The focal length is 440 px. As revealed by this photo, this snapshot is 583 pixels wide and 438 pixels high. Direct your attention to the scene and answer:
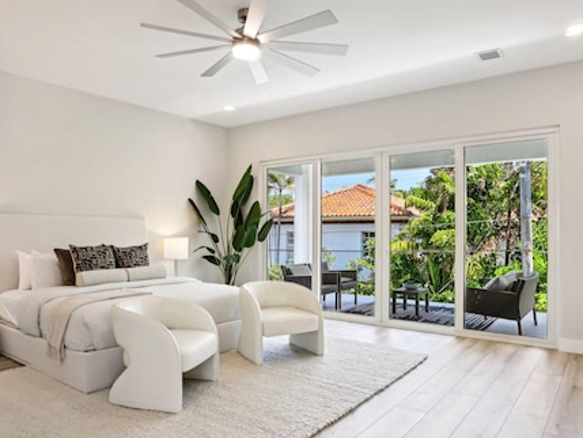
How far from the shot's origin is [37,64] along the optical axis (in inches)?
167

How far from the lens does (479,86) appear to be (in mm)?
4843

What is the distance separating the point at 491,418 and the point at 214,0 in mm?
3325

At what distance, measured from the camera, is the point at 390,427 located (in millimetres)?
2564

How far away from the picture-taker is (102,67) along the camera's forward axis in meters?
4.35

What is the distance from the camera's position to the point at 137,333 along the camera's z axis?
2.77 metres

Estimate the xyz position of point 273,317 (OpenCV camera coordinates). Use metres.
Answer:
(-0.15, 0.85, 3.75)

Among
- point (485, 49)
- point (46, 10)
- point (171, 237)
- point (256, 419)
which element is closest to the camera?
point (256, 419)

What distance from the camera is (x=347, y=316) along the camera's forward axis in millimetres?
5736

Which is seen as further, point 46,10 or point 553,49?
point 553,49

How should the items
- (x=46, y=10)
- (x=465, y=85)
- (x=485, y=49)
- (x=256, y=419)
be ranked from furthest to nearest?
1. (x=465, y=85)
2. (x=485, y=49)
3. (x=46, y=10)
4. (x=256, y=419)

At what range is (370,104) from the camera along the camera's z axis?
562cm

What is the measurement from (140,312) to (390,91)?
375 centimetres

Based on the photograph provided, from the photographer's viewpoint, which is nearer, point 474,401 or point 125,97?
point 474,401

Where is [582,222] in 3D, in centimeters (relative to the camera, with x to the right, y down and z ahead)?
(274, 4, 422)

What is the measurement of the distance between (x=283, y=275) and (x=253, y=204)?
1136 mm

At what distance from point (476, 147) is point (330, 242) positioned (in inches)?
84.7

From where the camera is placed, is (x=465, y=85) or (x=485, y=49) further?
(x=465, y=85)

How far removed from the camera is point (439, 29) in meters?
3.63

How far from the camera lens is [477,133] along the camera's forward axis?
4834 millimetres

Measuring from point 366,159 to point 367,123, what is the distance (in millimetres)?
458

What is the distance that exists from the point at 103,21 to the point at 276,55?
1.35m

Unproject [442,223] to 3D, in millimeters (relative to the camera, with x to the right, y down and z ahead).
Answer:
(1740, 63, 5128)
